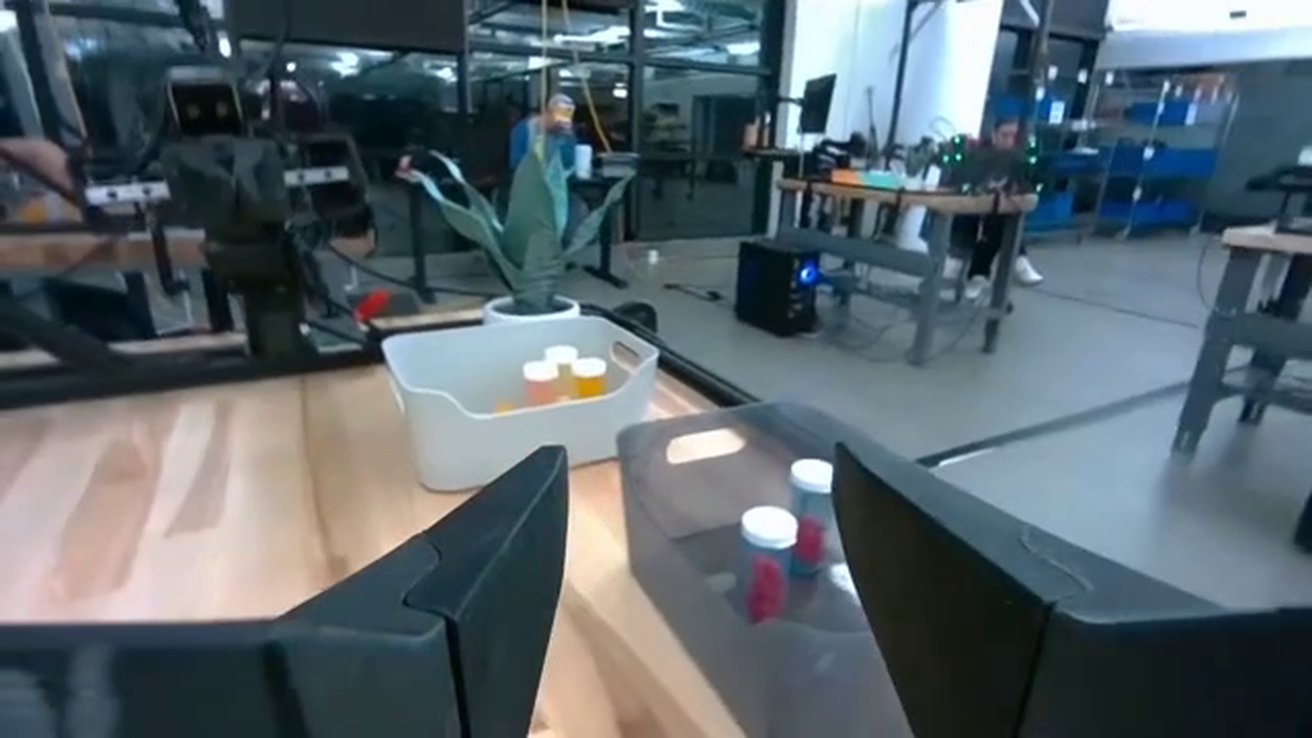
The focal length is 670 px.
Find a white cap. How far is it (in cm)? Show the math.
Pixel: (767, 521)
Opposite edges: (741, 527), (796, 527)
Apparent span = 796 - 741 = 55 px
Real span ~ 2.6 cm
Depth = focal length * real span / apparent span = 670 * 2.6 / 55 = 31.7 cm
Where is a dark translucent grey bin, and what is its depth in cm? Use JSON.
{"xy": [794, 669], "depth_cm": 24.3}
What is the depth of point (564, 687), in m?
0.30
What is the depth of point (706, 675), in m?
0.31
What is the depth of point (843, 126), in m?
4.01
